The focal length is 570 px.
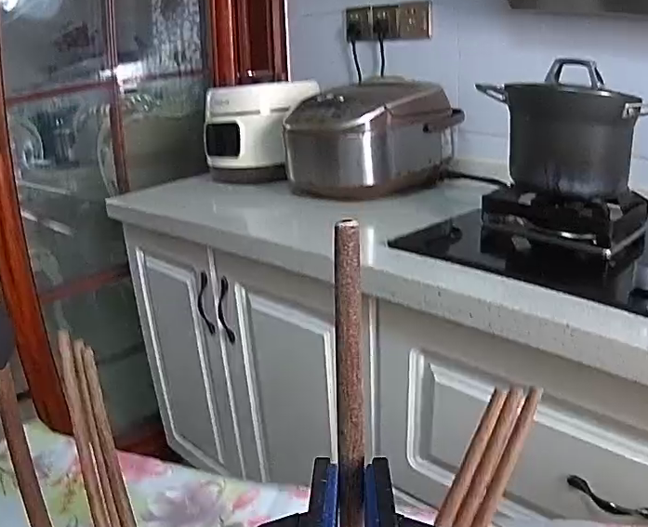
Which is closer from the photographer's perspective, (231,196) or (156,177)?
(231,196)

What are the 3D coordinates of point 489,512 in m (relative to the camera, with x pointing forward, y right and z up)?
(0.178, 0.057, -0.085)

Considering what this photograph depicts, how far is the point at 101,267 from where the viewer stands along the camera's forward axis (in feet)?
4.888

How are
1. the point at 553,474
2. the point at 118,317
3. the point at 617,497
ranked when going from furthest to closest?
the point at 118,317 > the point at 553,474 > the point at 617,497

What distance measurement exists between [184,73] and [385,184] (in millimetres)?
816

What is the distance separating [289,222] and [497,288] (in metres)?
0.425

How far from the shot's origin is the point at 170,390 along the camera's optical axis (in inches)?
54.26

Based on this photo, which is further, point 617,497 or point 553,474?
point 553,474

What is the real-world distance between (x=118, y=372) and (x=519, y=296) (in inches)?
51.28

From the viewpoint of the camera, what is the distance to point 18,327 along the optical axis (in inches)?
50.29

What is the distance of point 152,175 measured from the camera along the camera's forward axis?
5.084 ft

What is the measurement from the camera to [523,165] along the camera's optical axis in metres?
0.799

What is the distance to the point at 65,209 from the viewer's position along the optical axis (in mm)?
1379

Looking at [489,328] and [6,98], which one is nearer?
[489,328]

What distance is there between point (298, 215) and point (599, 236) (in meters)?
0.504

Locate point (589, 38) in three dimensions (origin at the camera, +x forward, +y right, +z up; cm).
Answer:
(98.1, 50.9, 45.7)

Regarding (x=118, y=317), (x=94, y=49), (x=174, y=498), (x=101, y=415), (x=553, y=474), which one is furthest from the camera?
(x=118, y=317)

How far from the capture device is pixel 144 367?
5.398ft

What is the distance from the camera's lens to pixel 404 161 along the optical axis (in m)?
1.068

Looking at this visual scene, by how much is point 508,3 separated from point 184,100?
3.026 feet

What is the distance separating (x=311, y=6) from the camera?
58.22 inches

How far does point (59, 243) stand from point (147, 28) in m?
0.622

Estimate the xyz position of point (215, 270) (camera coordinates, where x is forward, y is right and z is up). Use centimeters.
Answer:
(104.3, -19.9, -1.1)
